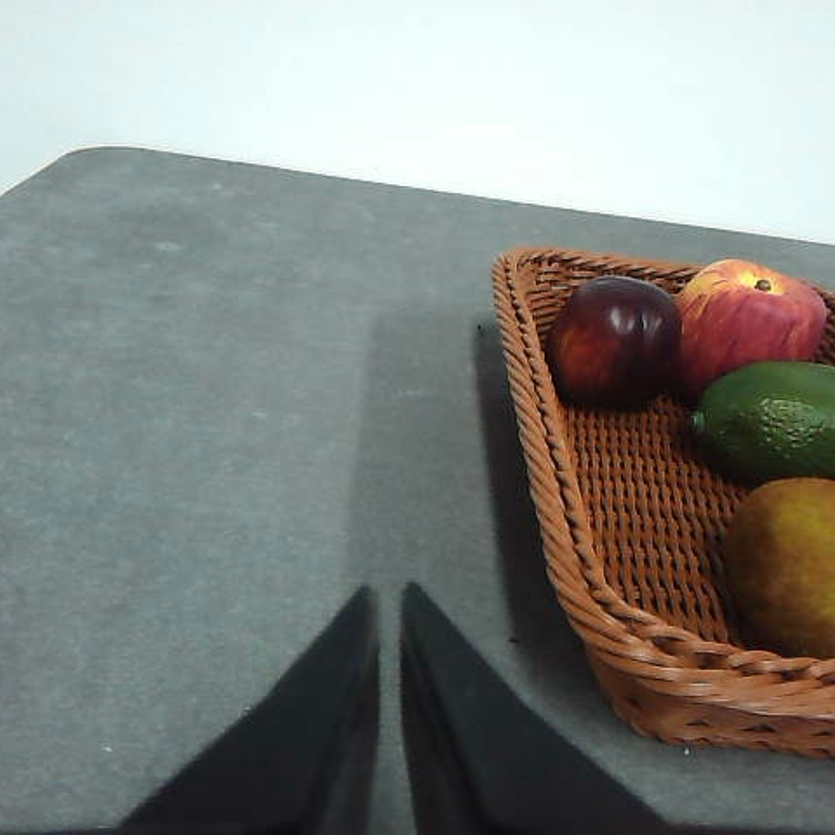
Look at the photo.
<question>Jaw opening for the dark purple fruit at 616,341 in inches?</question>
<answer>The true width of the dark purple fruit at 616,341 is 2.4 inches.</answer>
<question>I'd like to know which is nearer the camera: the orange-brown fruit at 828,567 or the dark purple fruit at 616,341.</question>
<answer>Comparing the orange-brown fruit at 828,567 and the dark purple fruit at 616,341, the smaller distance from the camera belongs to the orange-brown fruit.</answer>
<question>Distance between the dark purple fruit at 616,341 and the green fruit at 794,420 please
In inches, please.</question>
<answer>The direct distance between the dark purple fruit at 616,341 and the green fruit at 794,420 works out to 3.2 inches.</answer>
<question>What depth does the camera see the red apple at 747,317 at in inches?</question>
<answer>The estimated depth of the red apple at 747,317 from the camera is 14.6 inches.</answer>
